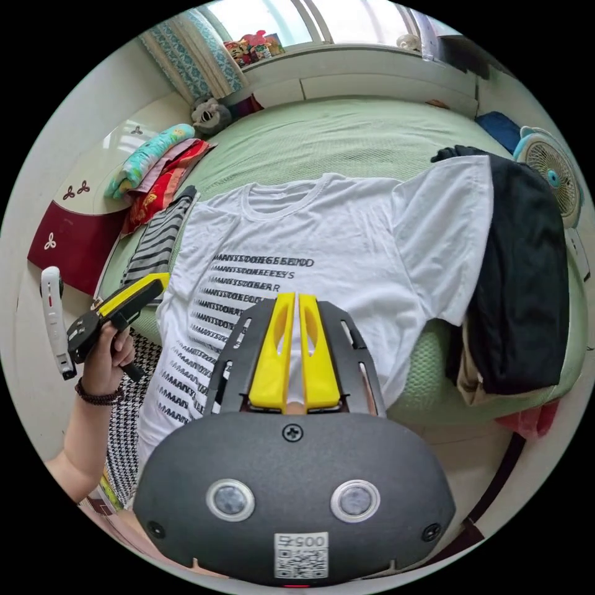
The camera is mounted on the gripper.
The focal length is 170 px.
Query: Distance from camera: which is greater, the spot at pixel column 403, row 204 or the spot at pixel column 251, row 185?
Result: spot at pixel column 251, row 185
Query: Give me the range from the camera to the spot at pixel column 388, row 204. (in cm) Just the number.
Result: 24.8
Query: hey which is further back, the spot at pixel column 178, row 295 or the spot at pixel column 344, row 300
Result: spot at pixel column 178, row 295
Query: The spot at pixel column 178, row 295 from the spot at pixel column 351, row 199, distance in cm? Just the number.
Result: 40.7
